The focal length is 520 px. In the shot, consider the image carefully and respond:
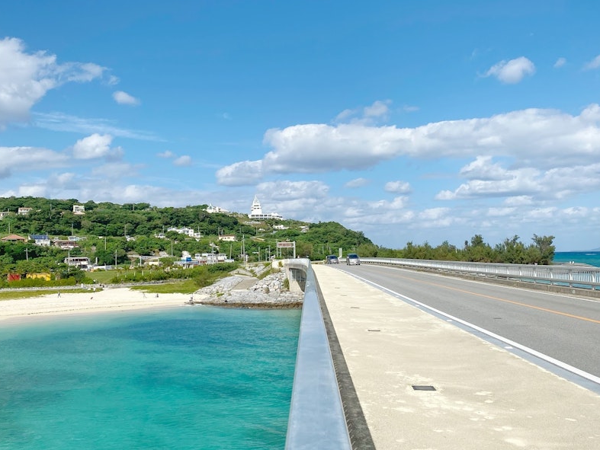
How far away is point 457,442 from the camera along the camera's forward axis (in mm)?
4639

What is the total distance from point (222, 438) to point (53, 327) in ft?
121

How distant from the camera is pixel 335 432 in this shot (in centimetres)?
310

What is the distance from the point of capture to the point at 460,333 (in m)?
11.4

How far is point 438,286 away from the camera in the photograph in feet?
94.3

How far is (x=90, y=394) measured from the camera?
19.9 m

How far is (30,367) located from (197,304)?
36614 millimetres

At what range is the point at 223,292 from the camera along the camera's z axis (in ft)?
230

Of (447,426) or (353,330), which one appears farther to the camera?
(353,330)

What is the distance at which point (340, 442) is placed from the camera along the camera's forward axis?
2.92 m

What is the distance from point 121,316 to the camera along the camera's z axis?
174 feet

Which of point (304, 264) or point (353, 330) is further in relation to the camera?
point (304, 264)

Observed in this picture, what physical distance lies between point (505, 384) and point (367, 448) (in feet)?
10.8

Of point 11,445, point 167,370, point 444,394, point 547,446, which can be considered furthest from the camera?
point 167,370

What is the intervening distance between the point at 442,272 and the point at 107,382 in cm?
3101

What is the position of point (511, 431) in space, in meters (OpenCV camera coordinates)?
(2.00, 1.97, 5.01)

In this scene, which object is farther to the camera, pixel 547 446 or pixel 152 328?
pixel 152 328

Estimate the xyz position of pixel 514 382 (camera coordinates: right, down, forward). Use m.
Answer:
(2.80, 2.08, 6.95)

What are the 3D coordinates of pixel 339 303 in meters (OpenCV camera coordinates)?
(1.39, 2.81, 18.44)

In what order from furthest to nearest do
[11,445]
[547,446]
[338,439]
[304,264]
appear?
[304,264] > [11,445] > [547,446] > [338,439]

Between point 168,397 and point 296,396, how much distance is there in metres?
16.6

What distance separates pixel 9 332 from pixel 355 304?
3555cm

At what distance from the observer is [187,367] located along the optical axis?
83.4 ft
